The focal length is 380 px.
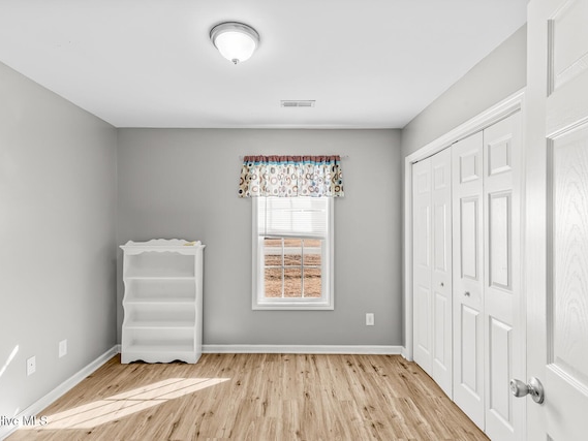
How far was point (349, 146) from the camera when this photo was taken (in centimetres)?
425

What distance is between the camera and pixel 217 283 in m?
4.19

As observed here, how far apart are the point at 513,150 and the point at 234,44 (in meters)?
1.71

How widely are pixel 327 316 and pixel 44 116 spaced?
3.28 m

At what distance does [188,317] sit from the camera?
409 cm

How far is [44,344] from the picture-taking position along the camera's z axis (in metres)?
2.93

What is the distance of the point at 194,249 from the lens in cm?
389

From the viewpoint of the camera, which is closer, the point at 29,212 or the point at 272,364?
the point at 29,212

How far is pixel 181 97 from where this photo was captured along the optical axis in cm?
321

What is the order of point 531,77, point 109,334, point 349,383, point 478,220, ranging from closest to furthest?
point 531,77 < point 478,220 < point 349,383 < point 109,334

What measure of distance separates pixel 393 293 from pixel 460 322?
1.34 metres

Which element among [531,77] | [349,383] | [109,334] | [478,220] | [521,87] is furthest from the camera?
[109,334]

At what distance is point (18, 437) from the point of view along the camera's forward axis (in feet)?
8.18

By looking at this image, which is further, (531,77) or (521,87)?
(521,87)

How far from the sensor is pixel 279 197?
430cm

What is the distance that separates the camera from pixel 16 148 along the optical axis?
260 centimetres

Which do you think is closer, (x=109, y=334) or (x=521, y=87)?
(x=521, y=87)

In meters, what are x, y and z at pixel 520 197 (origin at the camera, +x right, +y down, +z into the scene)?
(1.26, -0.13, 2.14)

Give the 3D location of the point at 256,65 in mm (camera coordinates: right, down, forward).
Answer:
(-255, -1060, 2572)

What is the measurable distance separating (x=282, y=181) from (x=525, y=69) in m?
2.58

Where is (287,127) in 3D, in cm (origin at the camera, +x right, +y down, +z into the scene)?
(-7, -103, 417)

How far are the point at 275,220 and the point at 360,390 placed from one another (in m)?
1.96

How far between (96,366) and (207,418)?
1642mm
